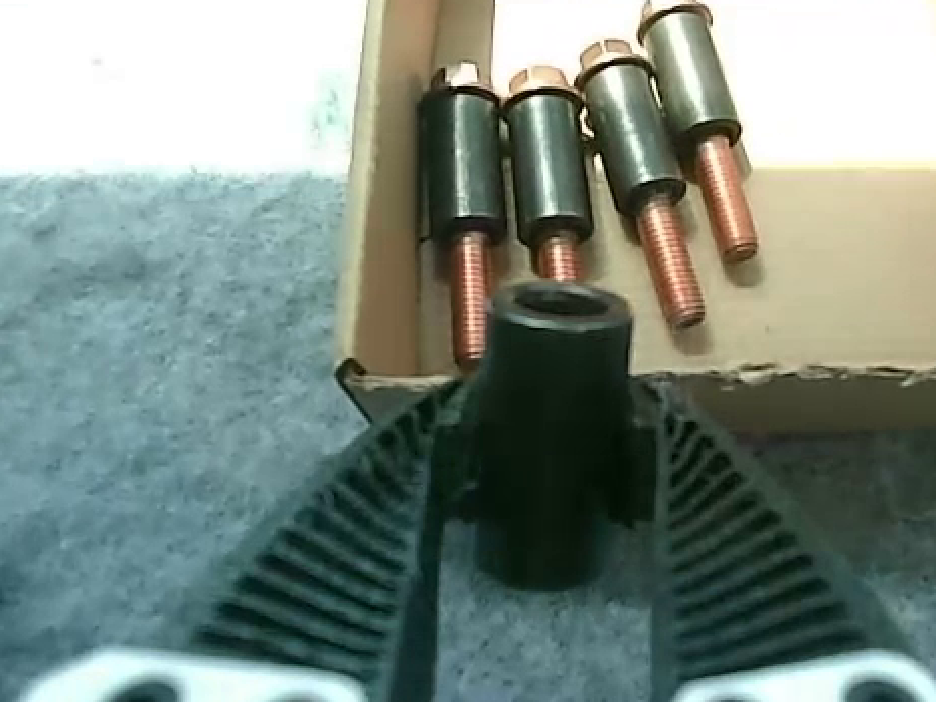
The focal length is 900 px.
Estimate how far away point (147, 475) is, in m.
0.189
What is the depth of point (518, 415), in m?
0.118
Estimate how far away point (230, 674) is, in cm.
7.2
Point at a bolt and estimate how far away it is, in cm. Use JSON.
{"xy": [677, 23], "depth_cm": 23.2}
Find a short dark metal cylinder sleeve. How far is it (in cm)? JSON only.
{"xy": [612, 79], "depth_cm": 22.4}
